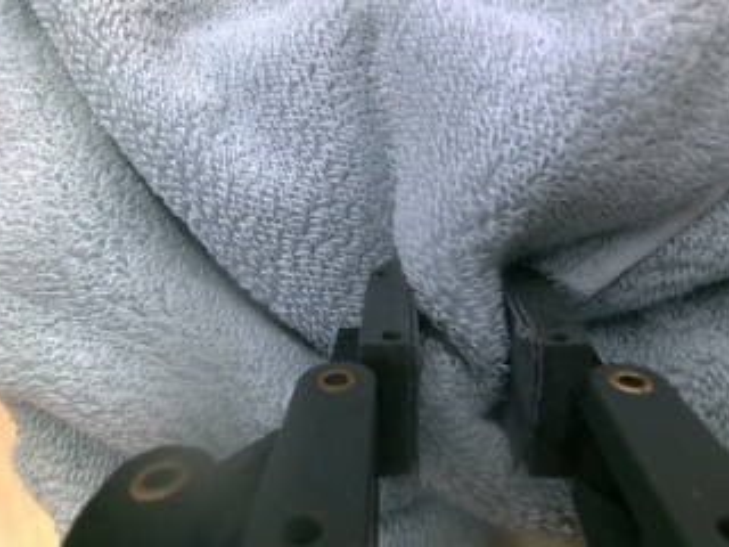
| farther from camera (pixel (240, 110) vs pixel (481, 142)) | Pixel (240, 110). |
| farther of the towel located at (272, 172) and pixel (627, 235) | The towel located at (272, 172). |
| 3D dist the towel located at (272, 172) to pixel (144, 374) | 4.9 cm. |
